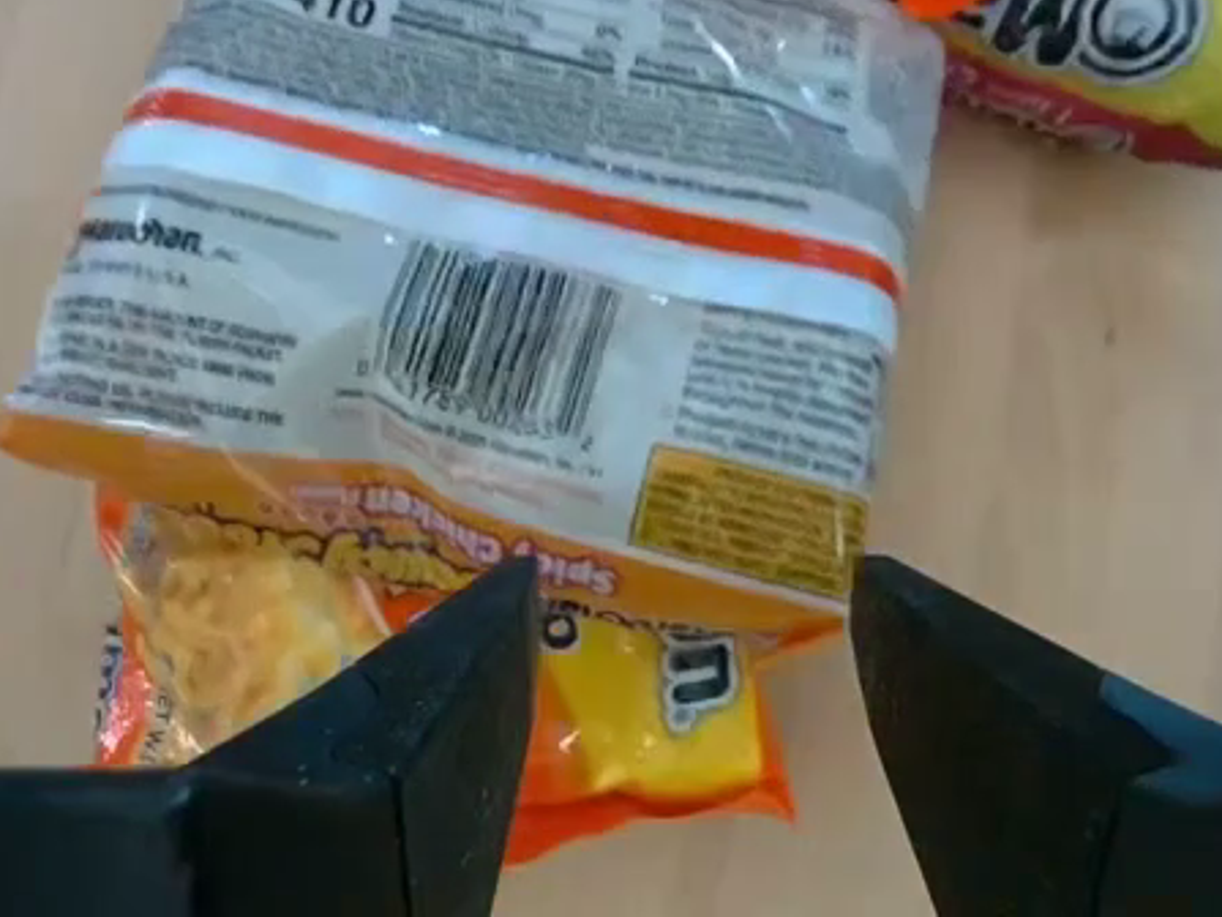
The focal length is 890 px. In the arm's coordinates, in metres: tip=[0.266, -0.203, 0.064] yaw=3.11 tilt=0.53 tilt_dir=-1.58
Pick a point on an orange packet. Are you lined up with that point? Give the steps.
Orange packet: at (645, 710)
Spot straight below the gripper: (682, 590)
Error right in the picture: about -0.004 m
Error up in the picture: about -0.024 m
Picture right, in the arm's axes = (cos(yaw), sin(yaw)) = (cos(3.11), sin(3.11)) = (-1.000, 0.032)
Picture up, in the arm's axes = (-sin(yaw), cos(yaw)) = (-0.032, -1.000)
Move = error right * picture right + error up * picture up = -0.004 * (-1.000, 0.032) + (-0.024) * (-0.032, -1.000) = (0.005, 0.024) m
Target = tip + move = (0.266, -0.203) + (0.005, 0.024) = (0.271, -0.179) m
Length of the move = sqrt(0.005^2 + 0.024^2) = 0.025 m
Lined up (within 0.02 m)? 0.025 >= 0.02, so no
